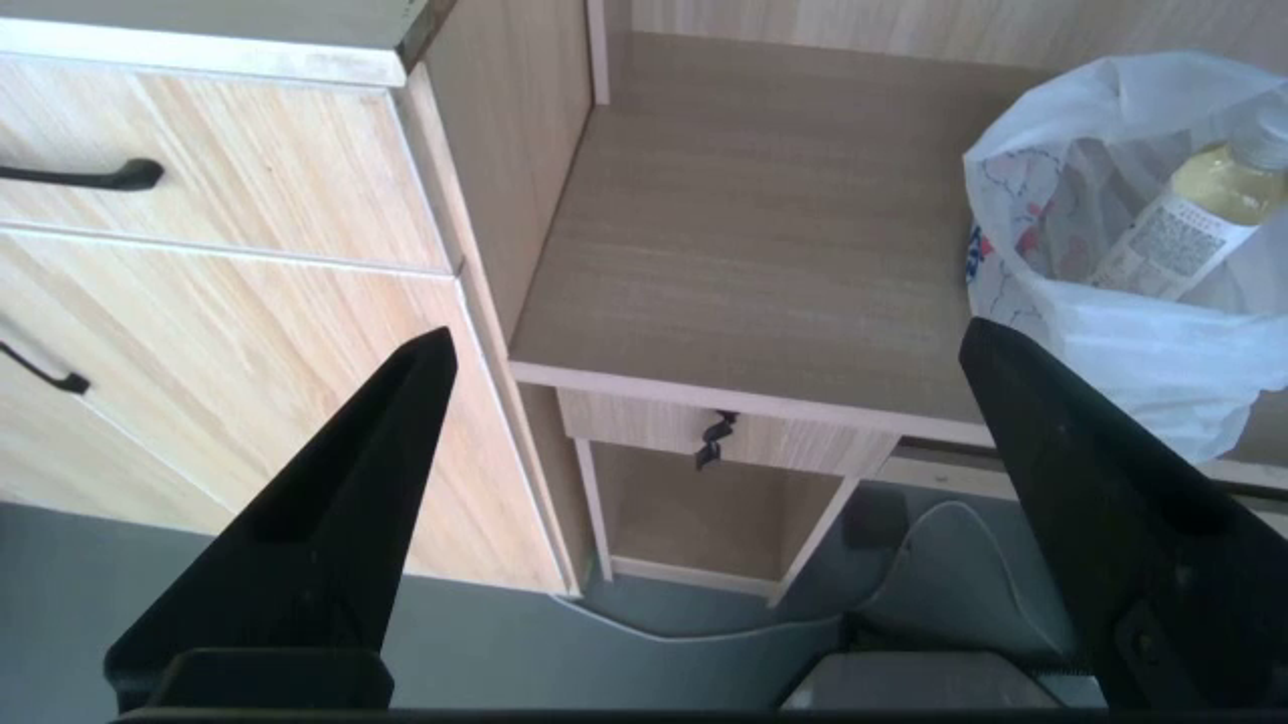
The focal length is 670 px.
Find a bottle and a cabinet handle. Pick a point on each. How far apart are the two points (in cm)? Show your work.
Bottle: at (1228, 190), depth ~ 43.4 cm
Cabinet handle: at (141, 171), depth ~ 36.9 cm
Difference in the image plane ~ 65.8 cm
Depth difference = 43.4 - 36.9 = 6.5 cm
Distance = sqrt(difference in the image plane**2 + depth difference**2) = sqrt(65.8**2 + 6.5**2) = 66.1 cm
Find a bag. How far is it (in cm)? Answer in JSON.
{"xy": [1075, 159], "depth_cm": 61.4}
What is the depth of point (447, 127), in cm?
35.0
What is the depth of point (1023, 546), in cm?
116.8
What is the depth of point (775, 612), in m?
1.11
